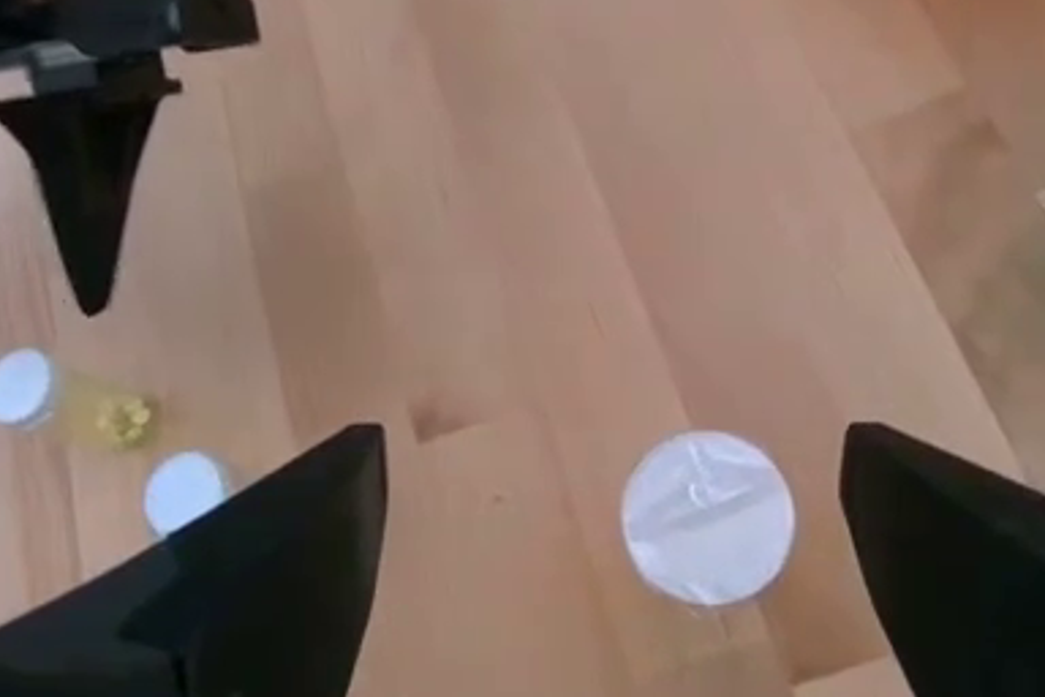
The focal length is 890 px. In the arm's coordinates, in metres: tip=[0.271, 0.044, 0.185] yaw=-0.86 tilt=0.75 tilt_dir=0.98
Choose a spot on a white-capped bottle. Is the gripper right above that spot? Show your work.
White-capped bottle: pixel (708, 515)
Spot straight below the gripper: (705, 552)
Offset right in the picture ≈ 0.001 m
Offset up in the picture ≈ 0.009 m
Picture right, in the arm's axes = (cos(yaw), sin(yaw)) = (cos(-0.86), sin(-0.86)) = (0.652, -0.758)
Picture up, in the arm's axes = (-sin(yaw), cos(yaw)) = (0.758, 0.652)
Move = offset right × picture right + offset up × picture up = 0.001 × (0.652, -0.758) + 0.009 × (0.758, 0.652) = (0.007, 0.005) m
Target = tip + move = (0.271, 0.044) + (0.007, 0.005) = (0.278, 0.049) m
Length of the move = √(0.007² + 0.005²) = 0.009 m
Lined up (within 0.02 m)? 0.009 < 0.02, so yes
